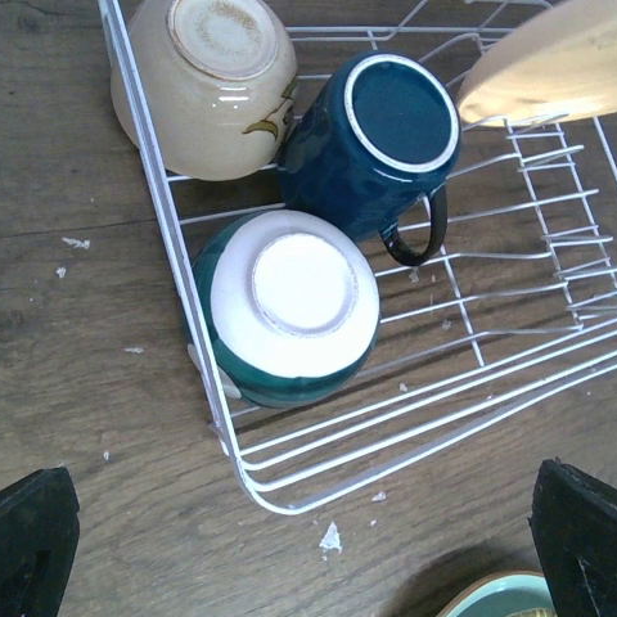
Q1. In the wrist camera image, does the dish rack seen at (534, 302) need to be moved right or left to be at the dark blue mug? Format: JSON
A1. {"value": "left"}

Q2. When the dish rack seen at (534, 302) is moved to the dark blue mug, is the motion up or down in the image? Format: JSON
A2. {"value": "up"}

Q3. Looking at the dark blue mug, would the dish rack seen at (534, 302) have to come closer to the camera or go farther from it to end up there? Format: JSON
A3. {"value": "closer"}

